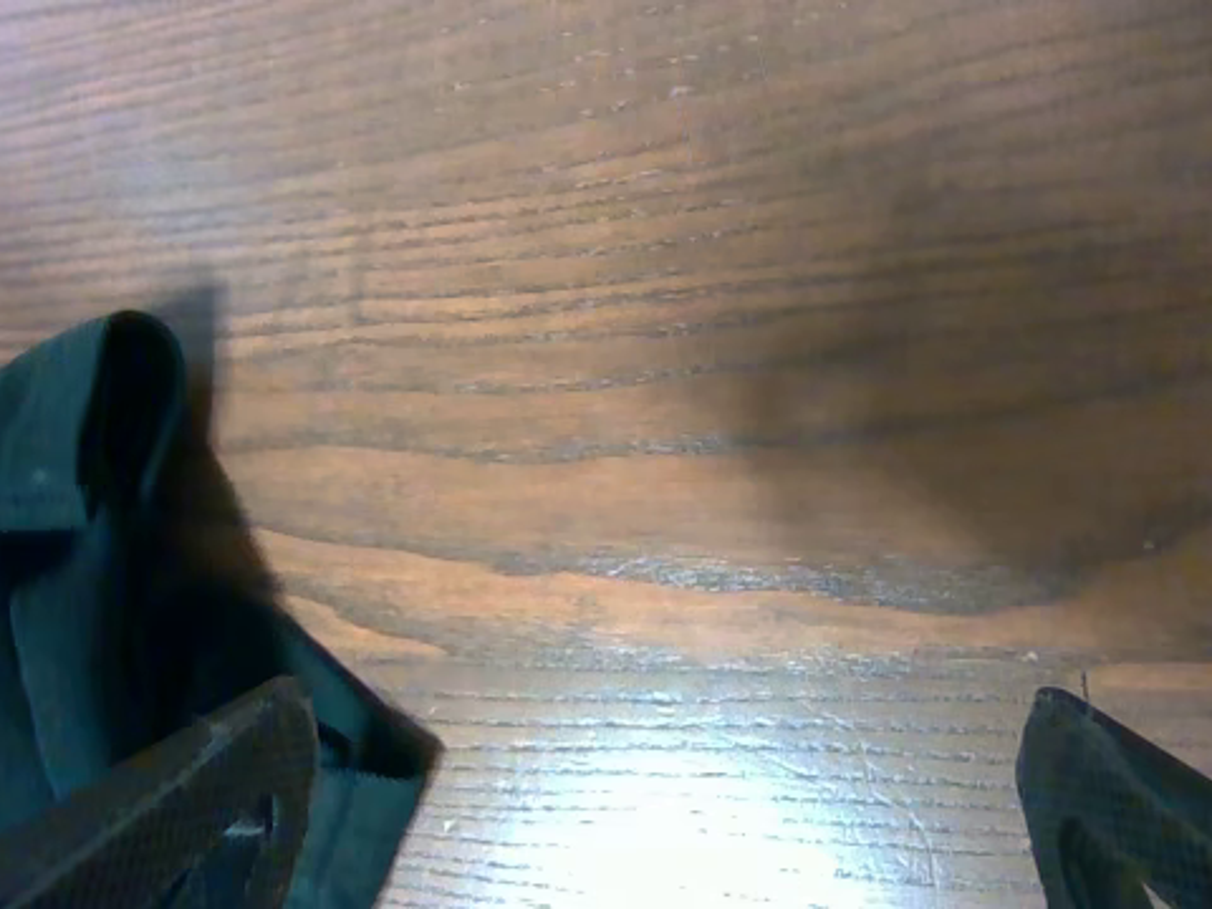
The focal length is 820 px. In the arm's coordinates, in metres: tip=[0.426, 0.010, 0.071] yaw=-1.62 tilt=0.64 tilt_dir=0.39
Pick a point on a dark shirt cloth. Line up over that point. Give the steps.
Dark shirt cloth: pixel (61, 645)
Going straight down, the gripper lands at: (787, 669)
Gap right in the image ~ -0.156 m
Gap up in the image ~ 0.001 m
Image right, in the arm's axes = (cos(yaw), sin(yaw)) = (cos(-1.62), sin(-1.62)) = (-0.049, -0.999)
Image up, in the arm's axes = (-sin(yaw), cos(yaw)) = (0.999, -0.049)
Move = gap right * image right + gap up * image up = -0.156 * (-0.049, -0.999) + 0.001 * (0.999, -0.049) = (0.009, 0.156) m
Target = tip + move = (0.426, 0.010) + (0.009, 0.156) = (0.435, 0.166) m
Length of the move = sqrt(0.009**2 + 0.156**2) = 0.156 m
Already lined up (within 0.02 m)? 0.156 >= 0.02, so no
